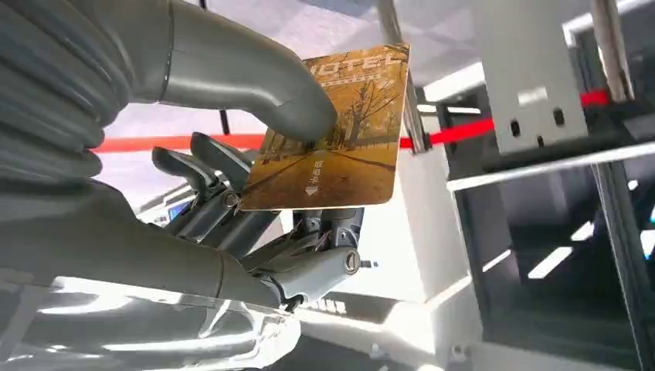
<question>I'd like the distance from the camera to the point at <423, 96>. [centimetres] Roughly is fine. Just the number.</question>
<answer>319</answer>
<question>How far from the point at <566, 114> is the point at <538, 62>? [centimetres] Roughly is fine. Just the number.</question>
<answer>16</answer>
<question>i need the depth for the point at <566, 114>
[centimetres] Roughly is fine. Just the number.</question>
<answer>84</answer>
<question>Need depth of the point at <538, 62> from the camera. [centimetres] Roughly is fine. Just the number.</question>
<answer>87</answer>
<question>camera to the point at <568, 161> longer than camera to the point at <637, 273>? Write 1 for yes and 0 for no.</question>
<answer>0</answer>
